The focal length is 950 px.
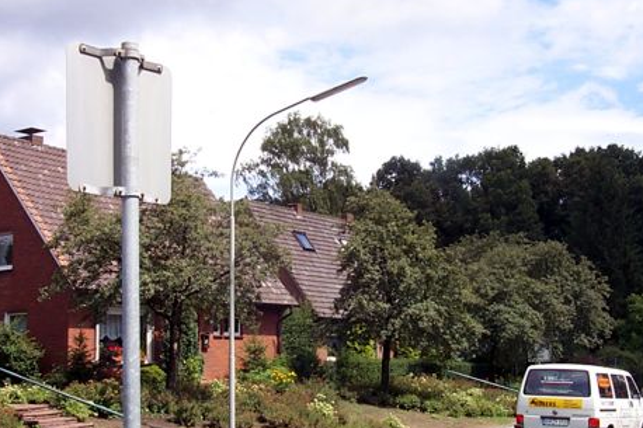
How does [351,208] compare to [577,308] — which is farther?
[577,308]

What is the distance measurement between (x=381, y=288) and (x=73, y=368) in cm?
1144

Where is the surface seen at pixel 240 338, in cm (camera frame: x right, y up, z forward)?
(-293, -454, 3423)

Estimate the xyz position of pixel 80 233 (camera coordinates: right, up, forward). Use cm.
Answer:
(-590, -48, 2304)

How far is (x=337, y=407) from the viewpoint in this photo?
94.5 ft

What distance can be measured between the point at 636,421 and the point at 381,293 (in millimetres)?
11513

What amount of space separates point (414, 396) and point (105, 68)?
101 ft

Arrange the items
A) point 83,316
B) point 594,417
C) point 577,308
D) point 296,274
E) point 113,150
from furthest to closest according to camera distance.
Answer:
point 577,308 → point 296,274 → point 83,316 → point 594,417 → point 113,150

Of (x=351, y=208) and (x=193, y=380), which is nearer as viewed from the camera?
(x=193, y=380)

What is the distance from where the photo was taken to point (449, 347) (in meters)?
32.5

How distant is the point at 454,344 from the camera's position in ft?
106

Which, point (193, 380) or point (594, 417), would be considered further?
point (193, 380)

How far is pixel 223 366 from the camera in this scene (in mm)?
33499

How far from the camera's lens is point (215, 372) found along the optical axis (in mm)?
33019

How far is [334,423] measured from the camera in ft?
87.1

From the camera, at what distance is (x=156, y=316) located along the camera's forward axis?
88.6 ft

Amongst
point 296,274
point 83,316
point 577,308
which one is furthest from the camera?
point 577,308

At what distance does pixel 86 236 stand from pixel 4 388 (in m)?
4.28

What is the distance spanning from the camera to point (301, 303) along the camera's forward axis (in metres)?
37.0

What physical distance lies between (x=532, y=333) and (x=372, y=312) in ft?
48.0

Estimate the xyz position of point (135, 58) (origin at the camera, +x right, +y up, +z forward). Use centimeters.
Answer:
(-79, 66, 402)

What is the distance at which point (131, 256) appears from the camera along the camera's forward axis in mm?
3863

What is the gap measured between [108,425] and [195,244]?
4.89 metres
